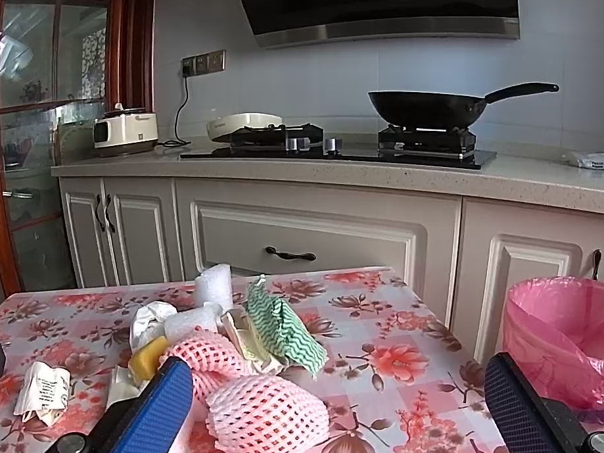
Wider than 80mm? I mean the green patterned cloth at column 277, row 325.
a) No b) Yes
a) No
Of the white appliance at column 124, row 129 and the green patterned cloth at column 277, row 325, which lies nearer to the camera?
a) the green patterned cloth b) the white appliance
a) the green patterned cloth
